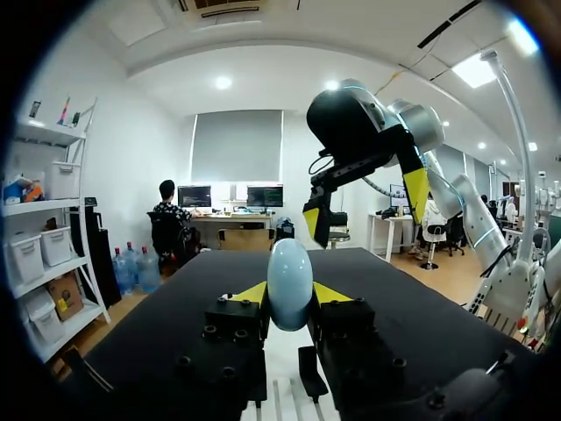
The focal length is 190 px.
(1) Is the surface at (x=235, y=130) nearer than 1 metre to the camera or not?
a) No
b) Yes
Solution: a)
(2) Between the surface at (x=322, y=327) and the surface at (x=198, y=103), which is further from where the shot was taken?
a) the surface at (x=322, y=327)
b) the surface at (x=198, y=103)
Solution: b)
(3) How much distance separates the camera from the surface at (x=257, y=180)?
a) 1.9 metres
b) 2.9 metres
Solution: b)
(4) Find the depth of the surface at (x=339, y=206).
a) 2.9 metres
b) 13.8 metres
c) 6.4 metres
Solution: a)
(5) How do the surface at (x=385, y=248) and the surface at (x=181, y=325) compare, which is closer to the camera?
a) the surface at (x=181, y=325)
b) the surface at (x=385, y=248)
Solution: a)
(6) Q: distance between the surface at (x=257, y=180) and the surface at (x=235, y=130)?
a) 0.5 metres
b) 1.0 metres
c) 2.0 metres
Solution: b)
